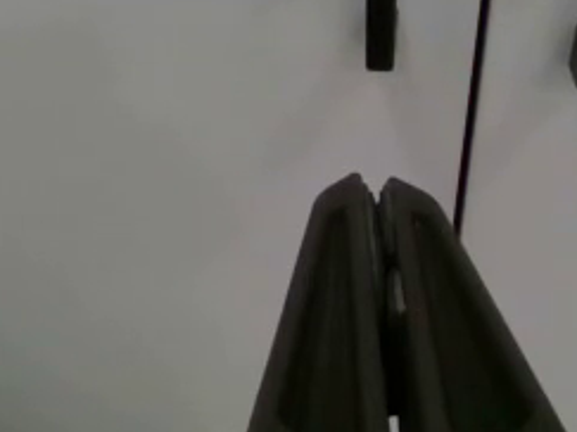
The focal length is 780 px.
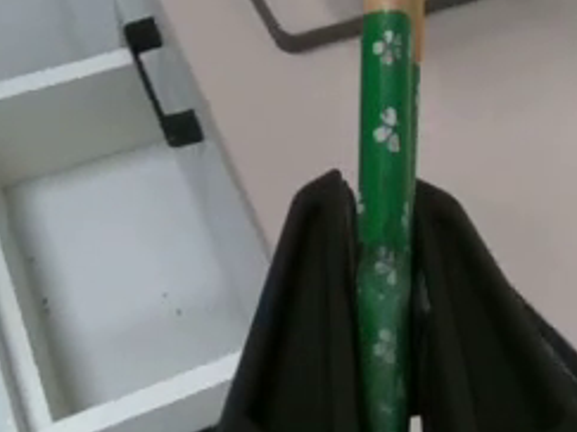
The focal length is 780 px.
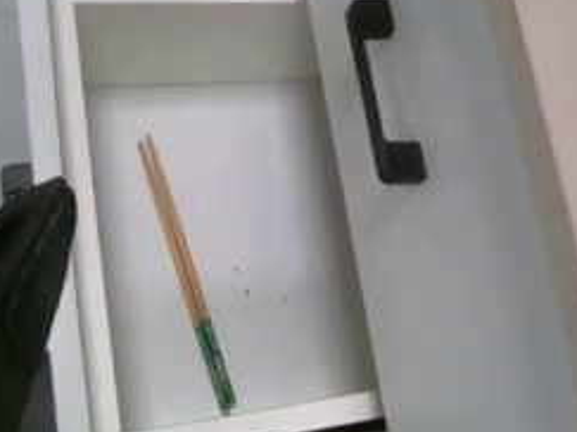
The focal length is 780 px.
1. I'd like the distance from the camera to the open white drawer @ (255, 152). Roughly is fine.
Looks like 658 millimetres.
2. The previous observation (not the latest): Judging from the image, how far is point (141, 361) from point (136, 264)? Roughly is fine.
About 95 millimetres apart.
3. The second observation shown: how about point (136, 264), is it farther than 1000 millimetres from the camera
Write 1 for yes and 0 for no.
0
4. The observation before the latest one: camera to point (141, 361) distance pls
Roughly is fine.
Maybe 695 millimetres.
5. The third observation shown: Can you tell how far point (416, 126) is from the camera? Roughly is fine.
I'd estimate 375 millimetres.
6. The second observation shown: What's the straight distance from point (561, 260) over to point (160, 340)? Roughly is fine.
Roughly 459 millimetres.
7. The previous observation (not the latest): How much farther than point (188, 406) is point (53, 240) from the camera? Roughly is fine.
Roughly 177 millimetres farther from the camera.
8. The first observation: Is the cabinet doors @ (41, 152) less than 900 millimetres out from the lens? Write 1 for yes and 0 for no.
1
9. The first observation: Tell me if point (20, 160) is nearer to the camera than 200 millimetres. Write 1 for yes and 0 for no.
0
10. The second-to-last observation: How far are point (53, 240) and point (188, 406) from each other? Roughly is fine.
Roughly 262 millimetres in a straight line.
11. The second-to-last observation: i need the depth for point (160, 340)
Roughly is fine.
Looks like 703 millimetres.
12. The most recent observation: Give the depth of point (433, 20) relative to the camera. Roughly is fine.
Looks like 347 millimetres.
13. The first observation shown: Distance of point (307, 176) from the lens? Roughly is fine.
Looks like 353 millimetres.
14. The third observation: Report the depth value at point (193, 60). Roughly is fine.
I'd say 625 millimetres.
